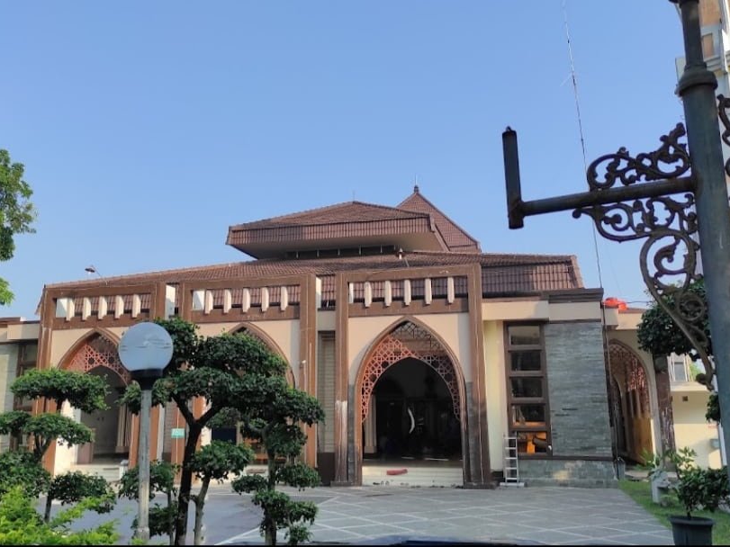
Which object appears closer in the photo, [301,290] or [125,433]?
[301,290]

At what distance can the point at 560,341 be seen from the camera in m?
13.4

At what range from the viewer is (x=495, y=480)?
504 inches

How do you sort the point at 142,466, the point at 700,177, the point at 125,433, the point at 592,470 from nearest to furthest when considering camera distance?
the point at 700,177
the point at 142,466
the point at 592,470
the point at 125,433

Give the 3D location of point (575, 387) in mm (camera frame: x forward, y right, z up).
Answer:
(13071, 4255, -2302)

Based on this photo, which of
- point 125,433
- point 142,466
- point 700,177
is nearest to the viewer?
point 700,177

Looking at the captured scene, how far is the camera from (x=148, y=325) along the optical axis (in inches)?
169

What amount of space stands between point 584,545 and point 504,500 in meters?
4.03

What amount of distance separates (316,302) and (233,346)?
8.50 metres

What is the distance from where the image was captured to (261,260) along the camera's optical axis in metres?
18.8

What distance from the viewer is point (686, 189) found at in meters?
3.21

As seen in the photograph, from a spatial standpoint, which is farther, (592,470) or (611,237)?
(592,470)

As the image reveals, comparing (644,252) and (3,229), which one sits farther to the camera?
(3,229)

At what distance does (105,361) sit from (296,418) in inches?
432

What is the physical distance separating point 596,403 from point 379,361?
444 cm

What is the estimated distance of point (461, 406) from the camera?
12.9 metres

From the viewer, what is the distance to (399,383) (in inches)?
700

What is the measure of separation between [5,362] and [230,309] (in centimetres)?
659

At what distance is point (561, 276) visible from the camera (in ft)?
46.6

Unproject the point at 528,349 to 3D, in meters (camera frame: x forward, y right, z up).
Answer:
(13.61, 3.45, -1.60)

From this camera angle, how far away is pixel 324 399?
14.4 m

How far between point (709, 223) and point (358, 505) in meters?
8.32

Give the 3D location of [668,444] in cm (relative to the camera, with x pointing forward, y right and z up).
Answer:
(1511, 707, -400)
